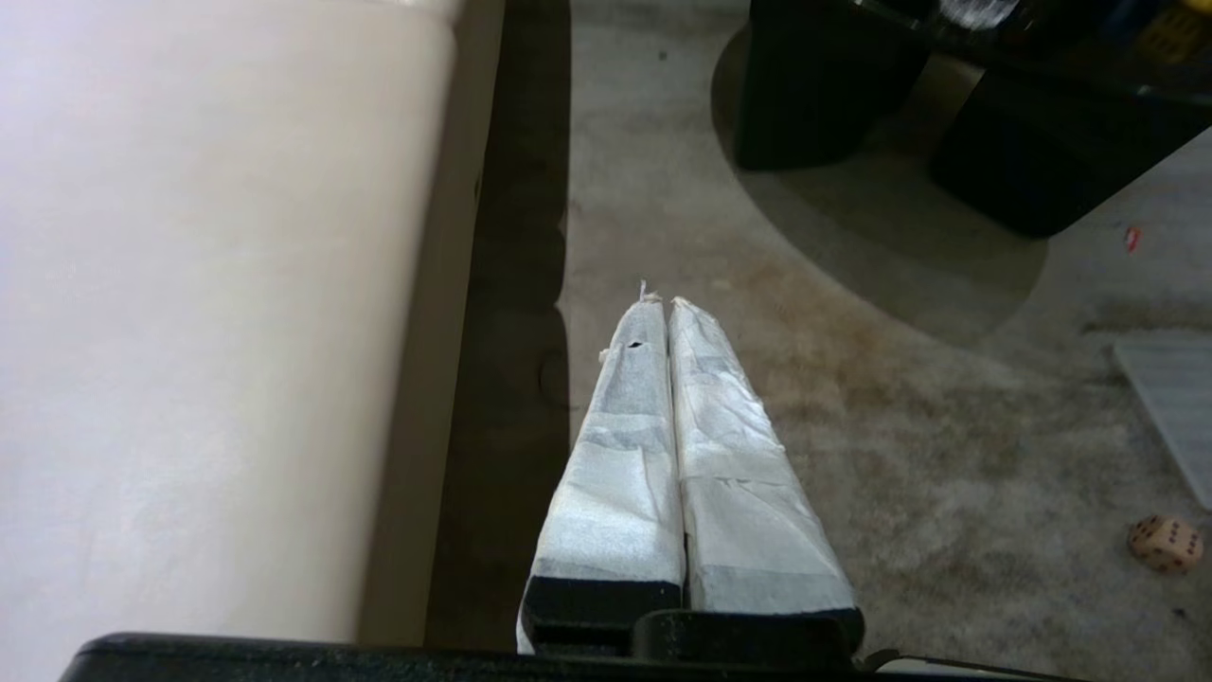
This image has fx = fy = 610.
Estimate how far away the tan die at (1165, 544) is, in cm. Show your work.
True size ~ 6.9 cm
Edges: (1165, 515), (1165, 573)
Size in pixels = 573 - 515 = 58 px
Distance from the camera = focal length * true size / size in pixels = 610 * 6.9 / 58 = 72.6 cm
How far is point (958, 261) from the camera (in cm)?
100.0
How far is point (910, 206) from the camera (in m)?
1.060
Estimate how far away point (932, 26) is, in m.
0.560
